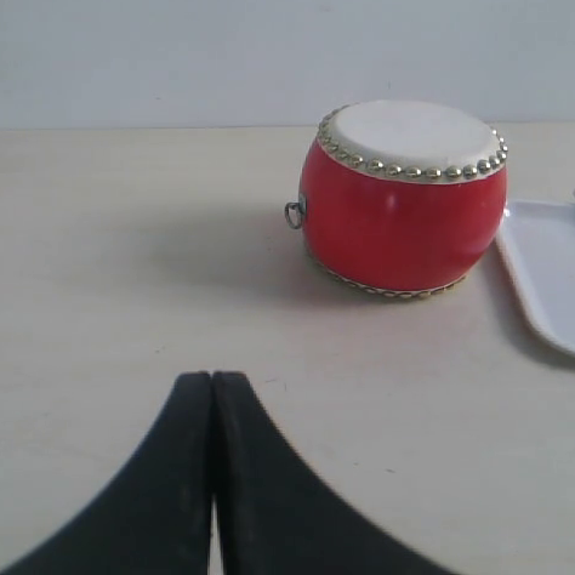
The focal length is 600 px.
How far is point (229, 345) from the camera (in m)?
0.379
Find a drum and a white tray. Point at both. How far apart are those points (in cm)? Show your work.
Drum: pixel (397, 211), depth ≈ 37.4 cm
White tray: pixel (545, 240), depth ≈ 47.2 cm
Difference in the image plane ≈ 14.7 cm
Depth difference = 47.2 − 37.4 = 9.8 cm
Total distance = √(difference in the image plane² + depth difference²) = √(14.7² + 9.8²) = 17.7 cm
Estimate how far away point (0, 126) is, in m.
0.647
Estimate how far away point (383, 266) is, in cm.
39.7
